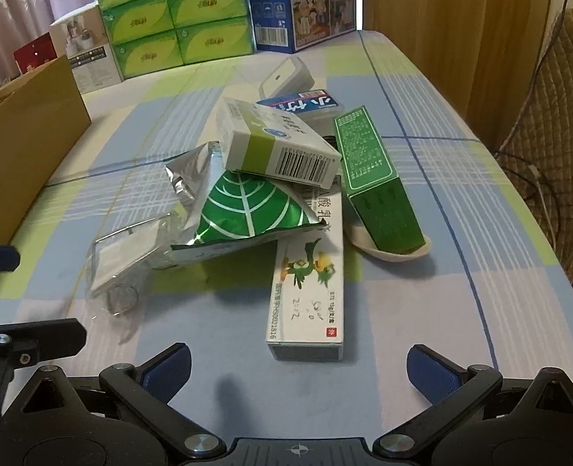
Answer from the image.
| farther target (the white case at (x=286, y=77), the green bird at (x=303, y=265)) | The white case |
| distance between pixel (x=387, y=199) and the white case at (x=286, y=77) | 23.2 centimeters |
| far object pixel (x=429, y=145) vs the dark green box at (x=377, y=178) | Pixel (x=429, y=145) |
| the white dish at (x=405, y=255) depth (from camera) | 19.5 centimeters |
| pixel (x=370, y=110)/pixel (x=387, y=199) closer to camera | Pixel (x=387, y=199) |
